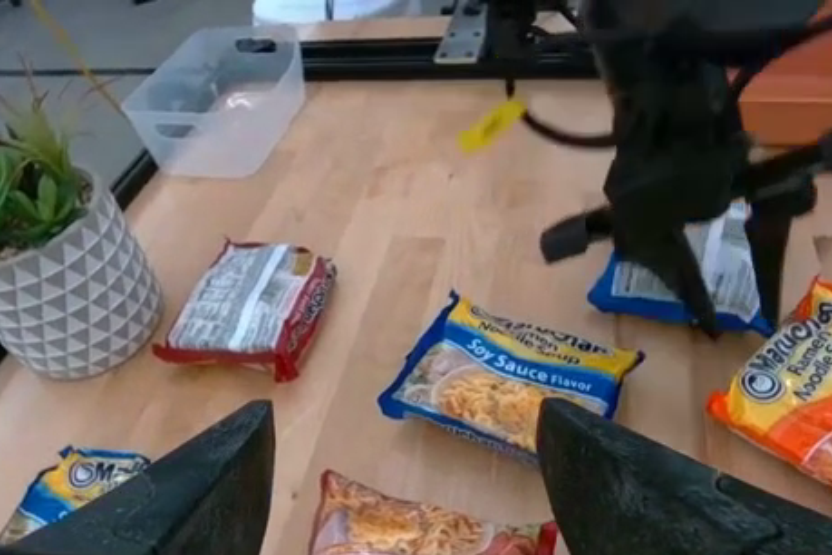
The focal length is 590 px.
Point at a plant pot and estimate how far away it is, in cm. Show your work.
Position in the image: (66, 300)
Edge pixels: (3, 346), (135, 241)
Size in the image = sqrt((135 - 3)^2 + (346 - 241)^2) = 169 px
True size: about 12.5 cm
Distance = focal length * true size / size in the image = 590 * 12.5 / 169 = 43.6 cm
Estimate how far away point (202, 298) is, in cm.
46.7
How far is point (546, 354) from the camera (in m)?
0.372
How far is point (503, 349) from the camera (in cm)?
37.6
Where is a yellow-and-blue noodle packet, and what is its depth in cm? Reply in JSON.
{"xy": [492, 363], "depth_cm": 36.9}
